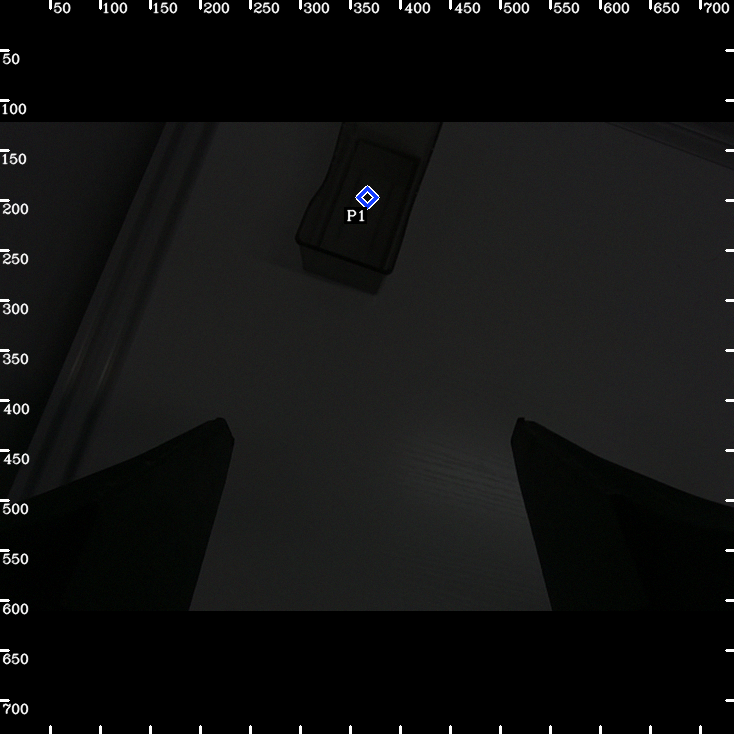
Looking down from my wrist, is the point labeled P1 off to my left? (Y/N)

Y

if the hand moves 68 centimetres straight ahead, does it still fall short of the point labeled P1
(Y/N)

N

